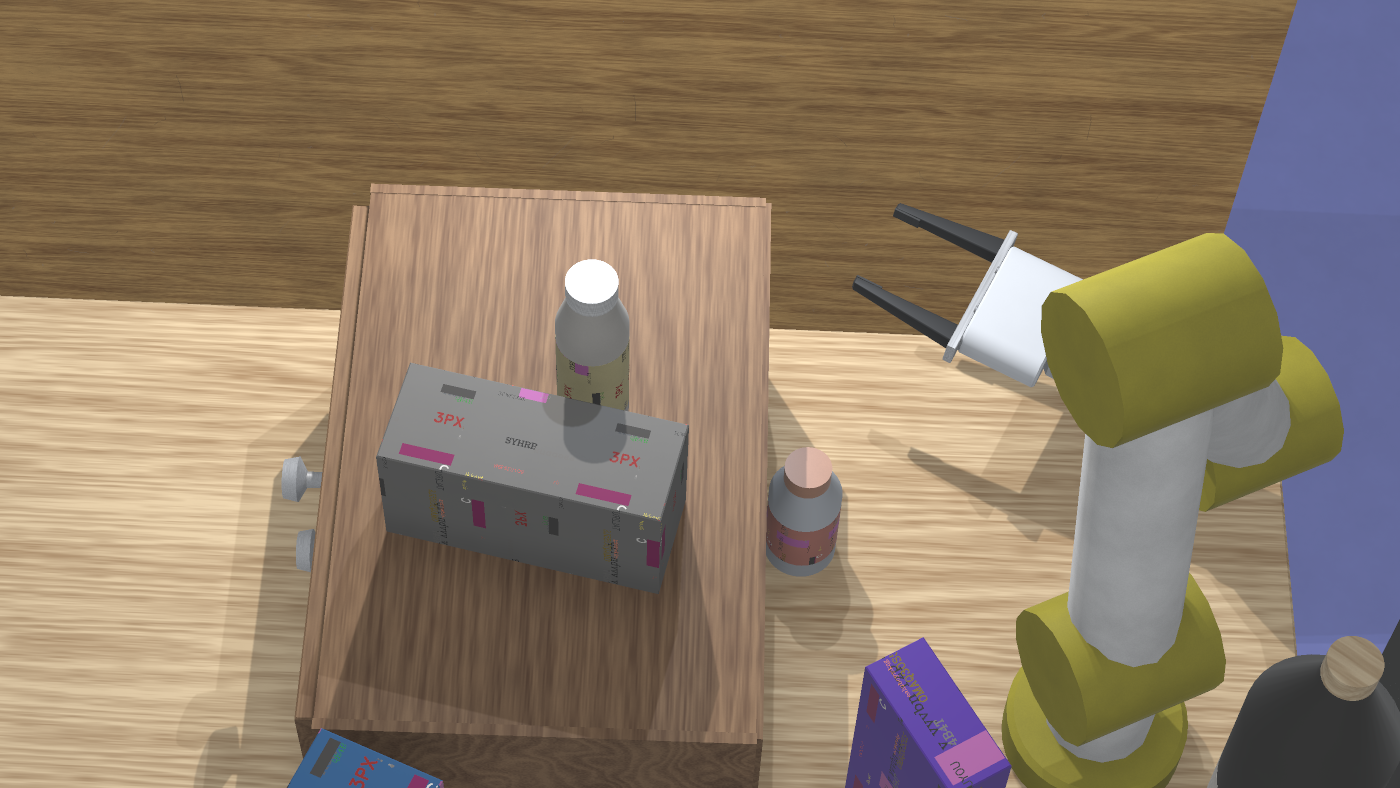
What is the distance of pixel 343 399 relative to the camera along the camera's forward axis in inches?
66.52

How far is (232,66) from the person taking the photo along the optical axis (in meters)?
2.050

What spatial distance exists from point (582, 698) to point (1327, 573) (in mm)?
1419

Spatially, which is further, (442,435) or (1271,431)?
(1271,431)

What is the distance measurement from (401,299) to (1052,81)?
56.4cm

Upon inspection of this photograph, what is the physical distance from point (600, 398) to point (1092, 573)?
0.300 m

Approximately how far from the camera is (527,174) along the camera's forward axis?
2149 millimetres

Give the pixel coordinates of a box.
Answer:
(533,477)

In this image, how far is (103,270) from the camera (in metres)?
2.279

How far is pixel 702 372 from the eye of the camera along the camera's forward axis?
1.696 m

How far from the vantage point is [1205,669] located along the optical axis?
1648 millimetres

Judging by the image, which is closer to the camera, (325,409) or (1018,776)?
(1018,776)

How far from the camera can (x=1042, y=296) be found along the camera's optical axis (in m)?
1.810

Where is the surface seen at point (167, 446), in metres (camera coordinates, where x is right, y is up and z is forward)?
(-0.355, -0.035, 1.874)

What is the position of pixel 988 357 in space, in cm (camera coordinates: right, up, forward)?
(18.4, 2.3, 179.5)

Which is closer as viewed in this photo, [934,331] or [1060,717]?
[1060,717]

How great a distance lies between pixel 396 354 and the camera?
5.569 ft

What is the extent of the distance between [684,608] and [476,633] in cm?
12.0
